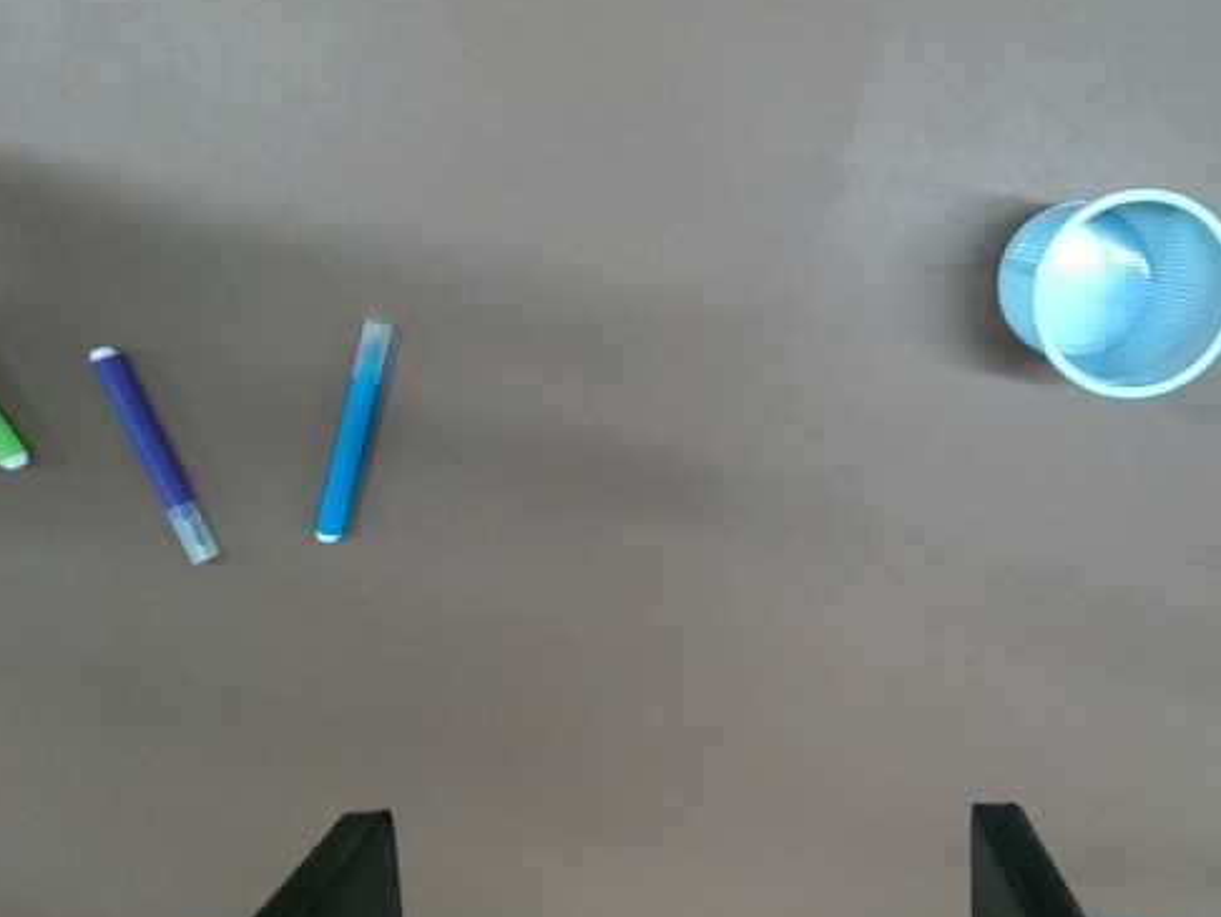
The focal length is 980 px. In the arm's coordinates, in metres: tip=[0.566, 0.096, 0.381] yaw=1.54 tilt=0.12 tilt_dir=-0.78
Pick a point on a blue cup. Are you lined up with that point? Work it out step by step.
Blue cup: at (1126, 282)
Spot straight below the gripper: (782, 435)
Offset right in the image ~ 0.179 m
Offset up in the image ~ 0.083 m
Image right, in the arm's axes = (cos(yaw), sin(yaw)) = (cos(1.54), sin(1.54)) = (0.031, 1.000)
Image up, in the arm's axes = (-sin(yaw), cos(yaw)) = (-1.000, 0.031)
Move = offset right * image right + offset up * image up = 0.179 * (0.031, 1.000) + 0.083 * (-1.000, 0.031) = (-0.077, 0.182) m
Target = tip + move = (0.566, 0.096) + (-0.077, 0.182) = (0.489, 0.278) m
Distance to move = sqrt((-0.077)**2 + 0.182**2) = 0.198 m
Lined up (within 0.02 m)? 0.198 >= 0.02, so no
